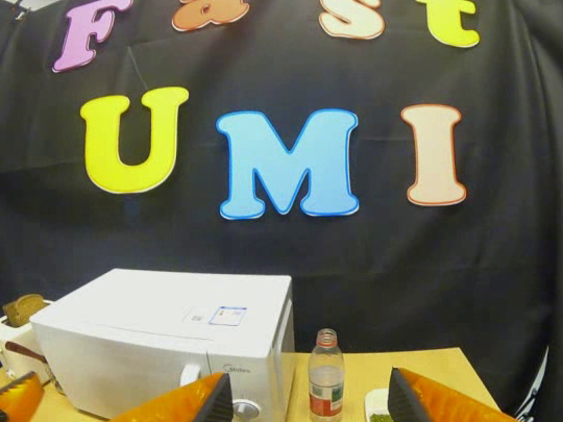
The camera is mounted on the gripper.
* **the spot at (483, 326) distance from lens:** 30.4 inches
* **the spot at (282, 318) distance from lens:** 20.1 inches
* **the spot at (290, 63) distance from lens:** 31.9 inches
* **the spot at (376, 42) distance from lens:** 31.5 inches
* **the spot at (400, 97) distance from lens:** 31.6 inches
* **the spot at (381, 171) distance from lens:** 31.9 inches
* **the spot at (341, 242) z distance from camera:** 32.4 inches
